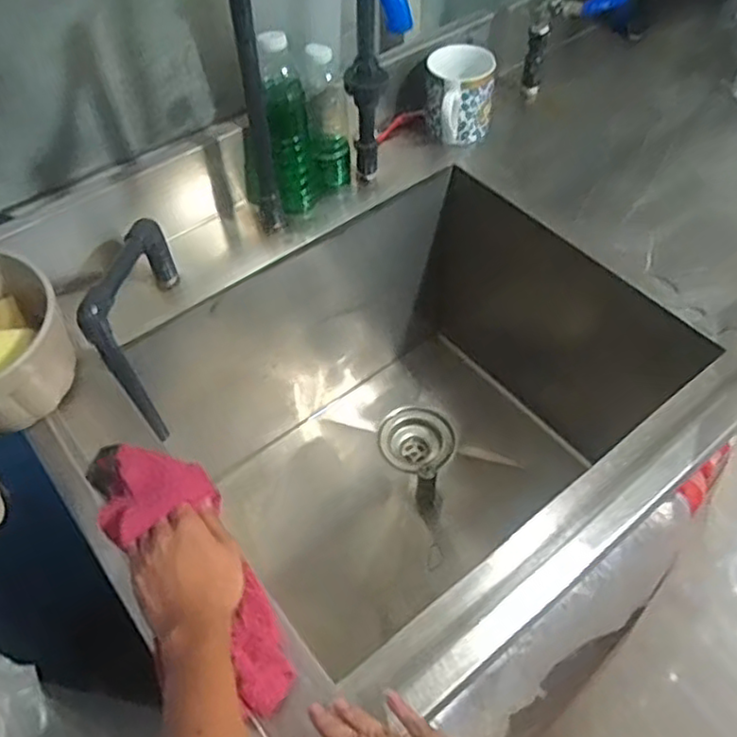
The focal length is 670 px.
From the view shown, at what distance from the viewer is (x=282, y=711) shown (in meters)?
0.511

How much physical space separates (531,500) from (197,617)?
2.133ft

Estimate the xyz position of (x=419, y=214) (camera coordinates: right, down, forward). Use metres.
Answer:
(0.071, -0.218, 0.953)

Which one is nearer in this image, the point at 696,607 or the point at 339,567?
the point at 696,607

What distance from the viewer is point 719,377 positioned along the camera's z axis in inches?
26.59

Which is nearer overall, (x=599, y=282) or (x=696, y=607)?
(x=696, y=607)

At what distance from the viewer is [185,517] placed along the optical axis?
56.4 centimetres

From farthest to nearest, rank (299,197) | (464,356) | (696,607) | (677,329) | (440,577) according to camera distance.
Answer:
(464,356), (440,577), (299,197), (677,329), (696,607)

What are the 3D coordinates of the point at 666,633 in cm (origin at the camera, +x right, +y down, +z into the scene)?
(28.6, 25.4, 64.7)

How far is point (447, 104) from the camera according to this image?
2.884 feet

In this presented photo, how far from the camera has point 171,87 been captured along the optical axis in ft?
2.801

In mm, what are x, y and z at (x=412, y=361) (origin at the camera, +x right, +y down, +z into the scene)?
(74, -12, 1134)

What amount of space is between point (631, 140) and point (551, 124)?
278 millimetres

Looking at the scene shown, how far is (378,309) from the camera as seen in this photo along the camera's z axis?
3.499 ft

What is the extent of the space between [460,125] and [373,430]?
464 millimetres

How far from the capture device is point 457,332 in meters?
1.109

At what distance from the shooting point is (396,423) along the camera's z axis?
1.071 meters

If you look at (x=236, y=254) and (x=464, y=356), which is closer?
(x=236, y=254)

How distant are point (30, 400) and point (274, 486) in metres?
0.463

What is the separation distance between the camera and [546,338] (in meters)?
0.963

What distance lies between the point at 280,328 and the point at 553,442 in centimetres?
45.7

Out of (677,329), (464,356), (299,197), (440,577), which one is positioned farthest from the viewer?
(464,356)

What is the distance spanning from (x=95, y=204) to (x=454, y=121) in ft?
1.519
